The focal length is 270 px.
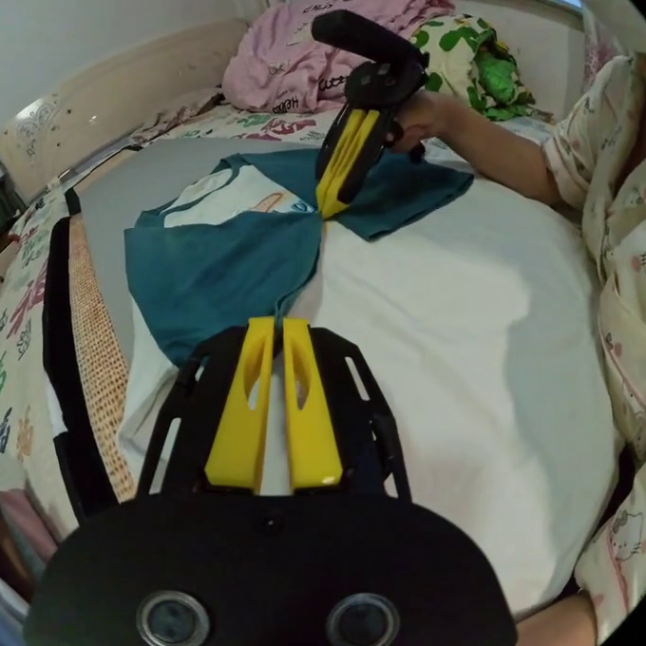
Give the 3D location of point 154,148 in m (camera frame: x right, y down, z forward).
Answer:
(-0.610, -0.664, 0.736)

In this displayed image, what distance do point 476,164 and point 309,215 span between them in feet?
0.809

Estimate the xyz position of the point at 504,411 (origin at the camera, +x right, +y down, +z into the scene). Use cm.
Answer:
(12.7, 6.0, 15.8)

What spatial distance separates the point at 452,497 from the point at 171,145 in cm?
106.7

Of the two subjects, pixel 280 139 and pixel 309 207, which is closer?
pixel 309 207

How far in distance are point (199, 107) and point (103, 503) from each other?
1530mm

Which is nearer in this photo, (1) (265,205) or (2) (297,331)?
(2) (297,331)

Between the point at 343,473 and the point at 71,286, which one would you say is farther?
the point at 71,286

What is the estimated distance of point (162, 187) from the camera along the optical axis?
449 millimetres

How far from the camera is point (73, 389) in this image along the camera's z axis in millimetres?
194

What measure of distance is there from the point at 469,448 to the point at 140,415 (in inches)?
9.54

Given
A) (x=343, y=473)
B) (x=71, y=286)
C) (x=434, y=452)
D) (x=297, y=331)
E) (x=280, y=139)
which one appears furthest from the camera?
(x=280, y=139)

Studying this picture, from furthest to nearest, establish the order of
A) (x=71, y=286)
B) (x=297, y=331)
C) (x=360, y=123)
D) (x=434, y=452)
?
(x=71, y=286) → (x=360, y=123) → (x=434, y=452) → (x=297, y=331)

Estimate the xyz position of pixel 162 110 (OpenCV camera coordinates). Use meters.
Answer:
(-0.785, -1.118, 0.945)

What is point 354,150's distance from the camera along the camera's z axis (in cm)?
22.0

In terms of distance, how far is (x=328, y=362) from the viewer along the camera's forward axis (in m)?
0.098

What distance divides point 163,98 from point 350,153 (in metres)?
1.835

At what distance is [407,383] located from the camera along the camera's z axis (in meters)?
0.179

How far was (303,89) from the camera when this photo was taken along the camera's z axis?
0.575m

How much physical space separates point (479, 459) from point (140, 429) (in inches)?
9.75

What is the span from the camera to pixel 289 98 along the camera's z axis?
24.70 inches

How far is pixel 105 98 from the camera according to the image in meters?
0.860

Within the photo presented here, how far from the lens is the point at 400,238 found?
25.8cm
